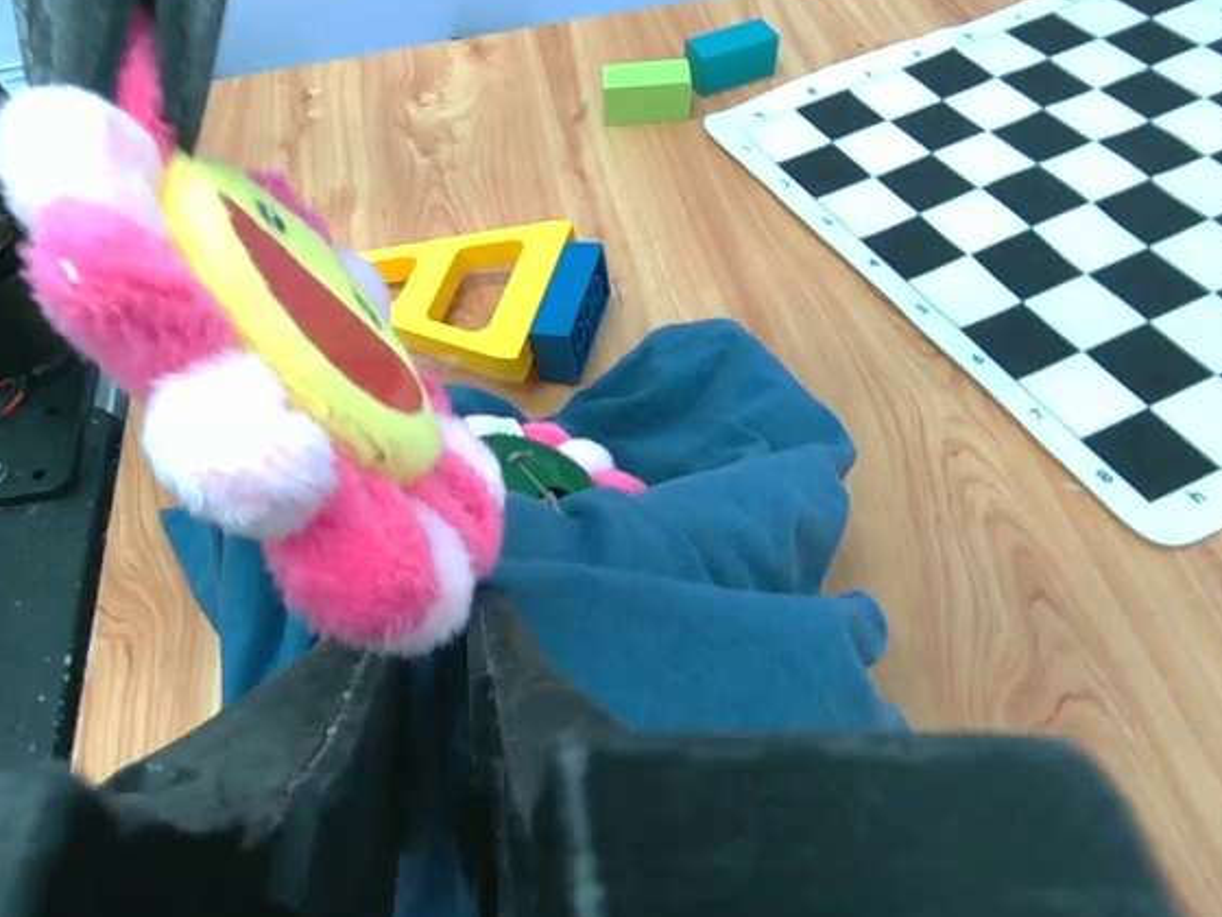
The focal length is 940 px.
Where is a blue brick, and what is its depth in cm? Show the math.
Location: (734, 51)
Endpoints: (692, 68), (778, 42)
Span in the image = sqrt((778 - 692)**2 + (68 - 42)**2) = 90 px
True span ~ 5.4 cm
Distance = focal length * true span / span in the image = 940 * 5.4 / 90 = 56.4 cm
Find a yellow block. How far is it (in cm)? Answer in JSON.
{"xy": [426, 265], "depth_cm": 47.0}
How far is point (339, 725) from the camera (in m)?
0.088
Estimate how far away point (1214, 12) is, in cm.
55.0
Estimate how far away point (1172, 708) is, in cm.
32.1
